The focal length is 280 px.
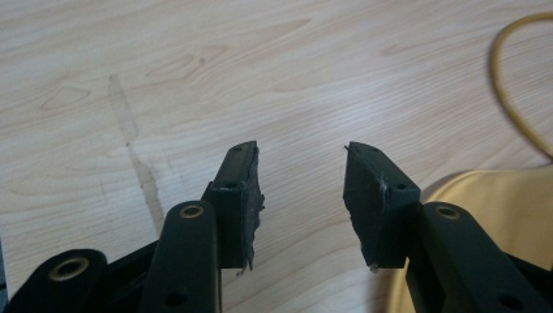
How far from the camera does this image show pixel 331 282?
0.498 feet

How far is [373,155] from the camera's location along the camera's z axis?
9.5 cm

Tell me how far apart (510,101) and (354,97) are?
0.374 feet

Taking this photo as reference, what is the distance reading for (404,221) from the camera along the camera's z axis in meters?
0.077

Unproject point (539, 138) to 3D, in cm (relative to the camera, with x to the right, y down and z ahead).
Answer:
(17.6, -1.2, 18.8)

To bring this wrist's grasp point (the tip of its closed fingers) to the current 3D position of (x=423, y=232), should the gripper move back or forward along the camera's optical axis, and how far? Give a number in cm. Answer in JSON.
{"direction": "back", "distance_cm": 4.4}

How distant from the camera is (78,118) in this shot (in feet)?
0.602

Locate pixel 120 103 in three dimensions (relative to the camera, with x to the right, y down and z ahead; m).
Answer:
(-0.105, -0.036, 0.189)

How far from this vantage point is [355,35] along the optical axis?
0.222m

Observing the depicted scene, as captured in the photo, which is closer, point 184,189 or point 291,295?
point 291,295

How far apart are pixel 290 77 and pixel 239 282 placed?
13.8cm

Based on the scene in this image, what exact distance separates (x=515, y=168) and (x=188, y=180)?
21.0 centimetres

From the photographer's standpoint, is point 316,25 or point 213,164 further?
point 316,25

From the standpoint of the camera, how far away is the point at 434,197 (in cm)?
16.2

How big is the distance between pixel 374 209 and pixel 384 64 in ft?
0.540

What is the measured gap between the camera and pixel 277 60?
8.24 inches

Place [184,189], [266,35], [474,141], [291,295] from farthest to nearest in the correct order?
1. [266,35]
2. [474,141]
3. [184,189]
4. [291,295]

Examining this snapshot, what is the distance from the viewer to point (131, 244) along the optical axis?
15.6 centimetres

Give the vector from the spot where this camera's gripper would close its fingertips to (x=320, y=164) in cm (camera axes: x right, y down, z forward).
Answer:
(1.8, -0.2, 6.5)

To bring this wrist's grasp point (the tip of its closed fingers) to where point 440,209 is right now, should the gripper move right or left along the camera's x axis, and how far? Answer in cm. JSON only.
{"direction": "right", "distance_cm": 3.2}

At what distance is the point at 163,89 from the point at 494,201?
0.696 ft

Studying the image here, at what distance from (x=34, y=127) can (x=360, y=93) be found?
21.7 cm

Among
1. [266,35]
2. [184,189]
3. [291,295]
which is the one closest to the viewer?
[291,295]

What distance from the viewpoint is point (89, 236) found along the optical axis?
15.6cm

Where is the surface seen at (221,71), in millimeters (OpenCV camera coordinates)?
(-40, -62, 203)

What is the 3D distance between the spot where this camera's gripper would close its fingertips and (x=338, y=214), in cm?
6.5

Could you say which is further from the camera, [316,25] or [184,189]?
[316,25]
